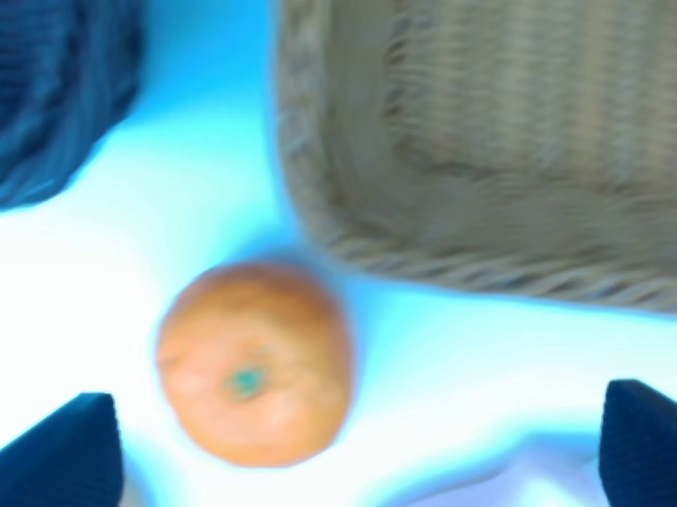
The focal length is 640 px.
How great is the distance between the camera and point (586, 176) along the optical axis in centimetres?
23.2

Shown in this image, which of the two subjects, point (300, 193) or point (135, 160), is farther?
point (135, 160)

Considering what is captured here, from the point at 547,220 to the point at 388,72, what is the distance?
7.5 centimetres

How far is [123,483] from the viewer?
12.2cm

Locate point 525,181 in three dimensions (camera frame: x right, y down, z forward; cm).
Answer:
(6.8, -2.8, 23.1)

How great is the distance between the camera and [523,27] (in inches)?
8.83

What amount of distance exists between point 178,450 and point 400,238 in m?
0.141

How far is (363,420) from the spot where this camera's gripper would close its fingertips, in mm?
142

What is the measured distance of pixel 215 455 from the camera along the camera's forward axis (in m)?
0.215

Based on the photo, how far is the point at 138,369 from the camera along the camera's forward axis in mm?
259

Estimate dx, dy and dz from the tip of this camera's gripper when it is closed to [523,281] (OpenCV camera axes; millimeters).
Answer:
(47, -24, 59)

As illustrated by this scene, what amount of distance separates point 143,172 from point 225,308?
8.0cm

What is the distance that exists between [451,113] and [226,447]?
139 millimetres

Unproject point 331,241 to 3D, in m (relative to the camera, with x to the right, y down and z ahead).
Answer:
(-0.002, -0.005, 0.182)

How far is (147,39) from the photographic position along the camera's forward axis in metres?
0.245

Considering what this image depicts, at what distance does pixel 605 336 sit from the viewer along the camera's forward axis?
25.1 cm

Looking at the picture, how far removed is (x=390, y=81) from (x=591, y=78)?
0.232 feet

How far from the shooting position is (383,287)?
9.91 inches

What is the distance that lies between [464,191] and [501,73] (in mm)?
46

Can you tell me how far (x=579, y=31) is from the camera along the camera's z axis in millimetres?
225

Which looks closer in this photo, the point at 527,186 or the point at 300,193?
the point at 300,193

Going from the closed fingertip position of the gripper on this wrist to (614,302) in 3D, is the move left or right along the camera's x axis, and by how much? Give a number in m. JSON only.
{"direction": "right", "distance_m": 0.073}

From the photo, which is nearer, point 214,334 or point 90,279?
point 214,334

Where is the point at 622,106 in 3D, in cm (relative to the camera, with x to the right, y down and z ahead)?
(10.1, -5.4, 22.7)

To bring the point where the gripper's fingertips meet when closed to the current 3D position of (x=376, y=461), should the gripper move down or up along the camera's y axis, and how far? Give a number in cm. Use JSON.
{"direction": "down", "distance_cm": 5.1}
